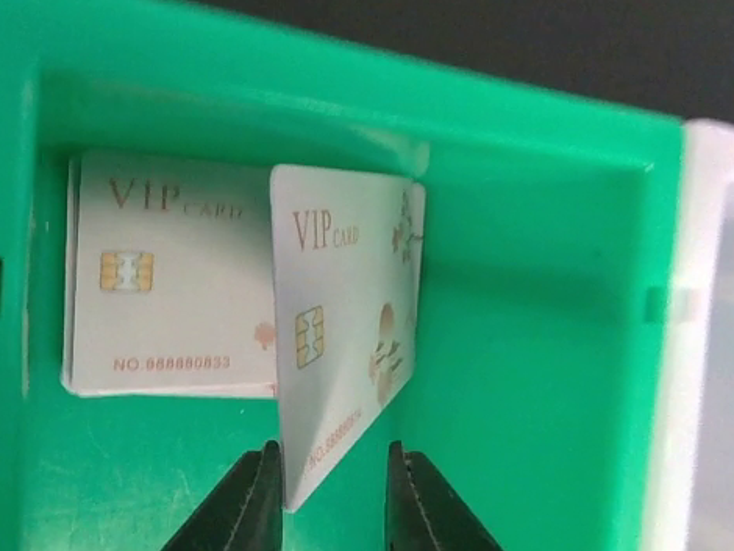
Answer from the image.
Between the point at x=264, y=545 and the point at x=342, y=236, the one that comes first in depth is the point at x=264, y=545.
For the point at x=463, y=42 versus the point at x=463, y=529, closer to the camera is the point at x=463, y=529.
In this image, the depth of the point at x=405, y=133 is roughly 9 centimetres.
